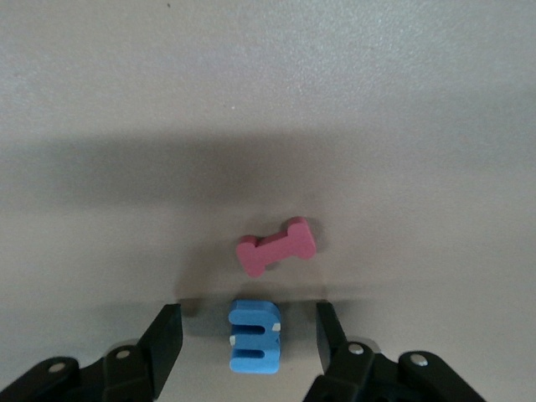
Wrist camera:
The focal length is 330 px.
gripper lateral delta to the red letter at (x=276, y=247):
right by 14mm
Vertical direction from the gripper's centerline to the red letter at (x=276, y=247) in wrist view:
up
